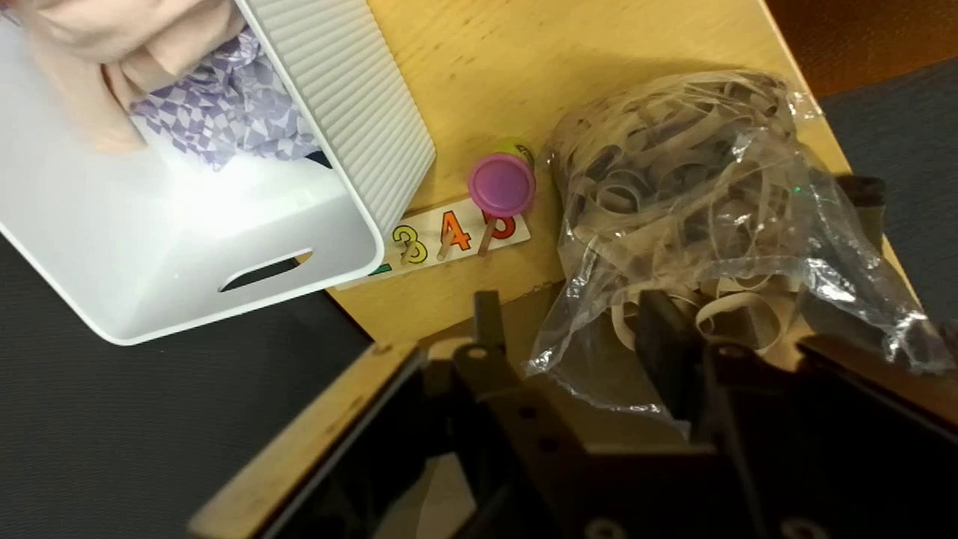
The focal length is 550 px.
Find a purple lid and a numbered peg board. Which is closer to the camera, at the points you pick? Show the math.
Purple lid: pixel (500, 178), depth ≈ 41.5 cm
Numbered peg board: pixel (420, 229), depth ≈ 50.7 cm
Comparison: 41.5 < 50.7
Answer: purple lid
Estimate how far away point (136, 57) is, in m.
0.354
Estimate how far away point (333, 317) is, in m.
0.603
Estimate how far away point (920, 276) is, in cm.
125.3
